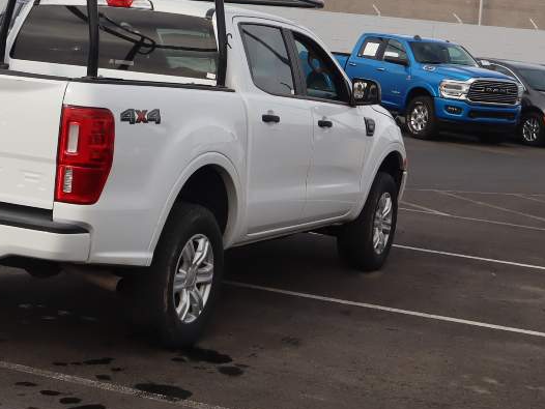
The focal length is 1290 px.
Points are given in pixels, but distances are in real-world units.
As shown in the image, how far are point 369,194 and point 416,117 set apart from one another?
15518 millimetres

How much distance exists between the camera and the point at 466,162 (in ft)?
70.2

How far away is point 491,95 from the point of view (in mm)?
24890

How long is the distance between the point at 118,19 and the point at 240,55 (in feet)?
2.54

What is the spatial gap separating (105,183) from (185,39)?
183 cm

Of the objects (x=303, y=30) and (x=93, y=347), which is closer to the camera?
(x=93, y=347)

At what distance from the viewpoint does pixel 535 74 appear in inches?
1104

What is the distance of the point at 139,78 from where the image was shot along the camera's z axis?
7445 millimetres

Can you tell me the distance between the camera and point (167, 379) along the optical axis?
6.54 meters

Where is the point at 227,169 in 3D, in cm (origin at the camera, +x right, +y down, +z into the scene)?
(-26, -20, 735)

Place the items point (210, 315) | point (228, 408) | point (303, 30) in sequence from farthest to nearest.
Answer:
point (303, 30), point (210, 315), point (228, 408)

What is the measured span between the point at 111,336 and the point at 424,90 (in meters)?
18.4

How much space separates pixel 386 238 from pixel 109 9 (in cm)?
359

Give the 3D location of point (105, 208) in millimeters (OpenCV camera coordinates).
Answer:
(-812, 21, 6219)

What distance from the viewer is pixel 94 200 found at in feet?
20.2

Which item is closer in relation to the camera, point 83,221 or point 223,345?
point 83,221

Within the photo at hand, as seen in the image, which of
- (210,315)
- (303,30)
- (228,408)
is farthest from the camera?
(303,30)

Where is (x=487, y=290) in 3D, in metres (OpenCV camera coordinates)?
(1.59, 0.64, 9.80)

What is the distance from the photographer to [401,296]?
9295 millimetres

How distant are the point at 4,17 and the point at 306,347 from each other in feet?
11.0

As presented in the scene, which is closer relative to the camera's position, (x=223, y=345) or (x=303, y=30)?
(x=223, y=345)

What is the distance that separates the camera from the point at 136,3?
7.78m

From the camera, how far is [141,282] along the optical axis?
22.4 feet
